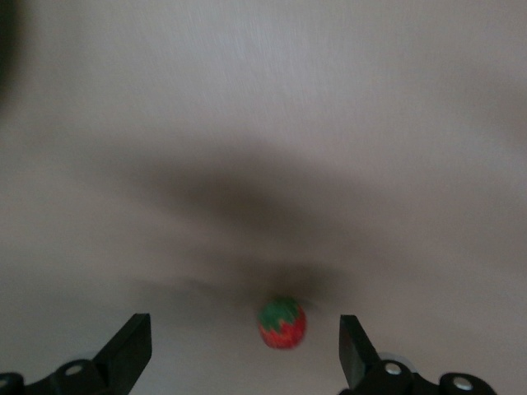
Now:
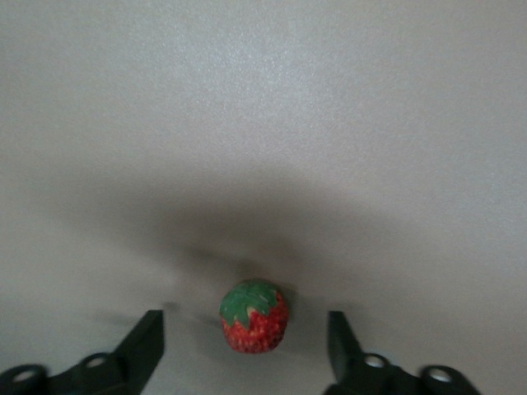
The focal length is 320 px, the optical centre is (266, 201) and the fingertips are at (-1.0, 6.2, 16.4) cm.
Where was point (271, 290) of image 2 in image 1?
[294, 306]
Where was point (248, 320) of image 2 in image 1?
[280, 328]
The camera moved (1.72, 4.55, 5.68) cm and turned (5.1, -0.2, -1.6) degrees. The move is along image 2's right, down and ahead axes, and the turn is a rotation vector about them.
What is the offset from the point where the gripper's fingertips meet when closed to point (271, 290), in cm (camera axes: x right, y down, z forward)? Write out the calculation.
In image 1: (294, 306)
Lens distortion: small
Without the rotation = (294, 306) rotated by (-5.1, 0.2, 1.6) degrees = (293, 339)
Parallax in y = 339 - 290 = 49 px
Pixels from centre = 339 - 201 = 138 px
Depth = (focal length * move down - pixels from centre * move ahead) / parallax = (320 * 4.55 - 138 * 5.68) / 49 = (1456 - 783.84) / 49 = 672.16 / 49 = 13.7 cm
Right of the camera = (x - centre x) * depth / focal length = (271 - 266) * 13.7 / 320 = 0.2 cm
Down from the camera = (y - centre y) * depth / focal length = (290 - 201) * 13.7 / 320 = 3.8 cm
Offset = (right, down, depth) - fingertips = (0.2, 3.8, 13.7) - (-1.0, 6.2, 16.4) = (1.2, -2.4, -2.7) cm
Is that point where the fingertips would close? no
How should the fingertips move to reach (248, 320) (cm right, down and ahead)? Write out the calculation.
In image 1: (280, 328)
Lens distortion: small
Without the rotation = (280, 328) rotated by (-5.1, 0.2, 1.6) degrees = (278, 363)
Parallax in y = 363 - 320 = 43 px
Pixels from centre = 363 - 201 = 162 px
Depth = (focal length * move down - pixels from centre * move ahead) / parallax = (320 * 4.55 - 162 * 5.68) / 43 = (1456 - 920.16) / 43 = 535.84 / 43 = 12.5 cm
Right of the camera = (x - centre x) * depth / focal length = (248 - 266) * 12.5 / 320 = -0.7 cm
Down from the camera = (y - centre y) * depth / focal length = (320 - 201) * 12.5 / 320 = 4.6 cm
Offset = (right, down, depth) - fingertips = (-0.7, 4.6, 12.5) - (-1.0, 6.2, 16.4) = (0.3, -1.6, -3.9) cm
Is that point where the fingertips would close? no
